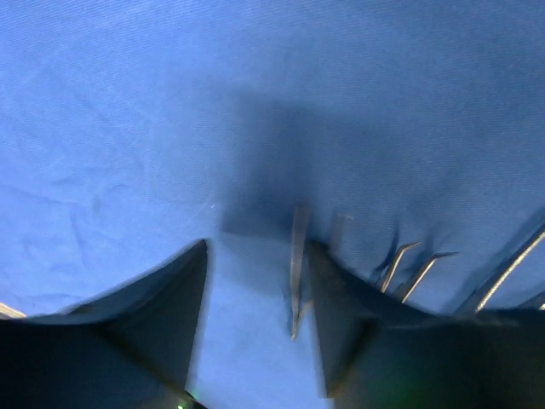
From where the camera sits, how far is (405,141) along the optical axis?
0.106 metres

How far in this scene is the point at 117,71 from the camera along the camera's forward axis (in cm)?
12.5

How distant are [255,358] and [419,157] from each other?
178 millimetres

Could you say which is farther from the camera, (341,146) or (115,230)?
(115,230)

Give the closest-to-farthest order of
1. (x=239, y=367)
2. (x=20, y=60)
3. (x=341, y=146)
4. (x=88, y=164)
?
(x=341, y=146) < (x=20, y=60) < (x=88, y=164) < (x=239, y=367)

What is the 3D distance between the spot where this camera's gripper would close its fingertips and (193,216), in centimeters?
3.6

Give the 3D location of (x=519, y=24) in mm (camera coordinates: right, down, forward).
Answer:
(60, -45, 80)

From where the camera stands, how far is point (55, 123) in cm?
15.3

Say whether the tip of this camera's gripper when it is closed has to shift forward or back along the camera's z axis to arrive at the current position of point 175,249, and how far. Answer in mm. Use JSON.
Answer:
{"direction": "forward", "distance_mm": 32}

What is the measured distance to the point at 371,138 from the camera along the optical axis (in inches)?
4.30

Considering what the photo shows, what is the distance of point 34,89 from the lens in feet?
0.474

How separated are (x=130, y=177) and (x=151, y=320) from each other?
3.88 inches

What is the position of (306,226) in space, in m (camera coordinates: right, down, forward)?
(0.015, 0.008, 0.141)

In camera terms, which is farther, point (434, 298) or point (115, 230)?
point (115, 230)

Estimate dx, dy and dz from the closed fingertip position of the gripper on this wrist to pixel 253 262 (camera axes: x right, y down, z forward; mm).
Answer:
(-4, 10, 18)

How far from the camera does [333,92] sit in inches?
4.11

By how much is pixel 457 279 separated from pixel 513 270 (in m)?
0.019

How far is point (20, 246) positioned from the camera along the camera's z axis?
24.1 cm

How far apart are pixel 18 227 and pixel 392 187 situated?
242 millimetres

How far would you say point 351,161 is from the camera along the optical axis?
117mm

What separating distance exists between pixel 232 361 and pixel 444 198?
19.3 centimetres

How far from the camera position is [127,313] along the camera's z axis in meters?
0.070

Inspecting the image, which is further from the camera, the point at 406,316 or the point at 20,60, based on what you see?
the point at 20,60

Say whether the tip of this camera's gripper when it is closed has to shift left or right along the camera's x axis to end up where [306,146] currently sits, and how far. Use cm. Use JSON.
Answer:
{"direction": "right", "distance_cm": 1.8}

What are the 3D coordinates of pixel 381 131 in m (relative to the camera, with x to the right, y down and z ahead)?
(0.036, -0.025, 0.107)

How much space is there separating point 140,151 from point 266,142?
2.38 inches

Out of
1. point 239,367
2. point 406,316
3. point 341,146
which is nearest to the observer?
point 406,316
